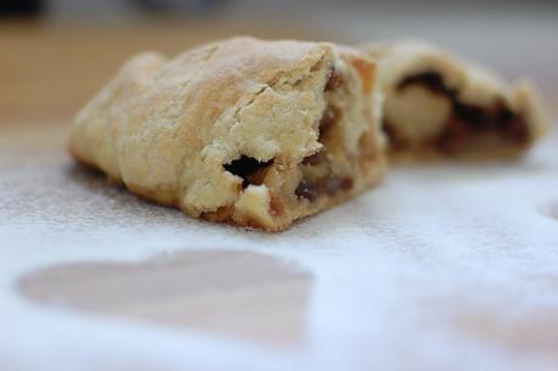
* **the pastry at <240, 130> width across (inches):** 2
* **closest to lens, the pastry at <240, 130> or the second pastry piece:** pastry
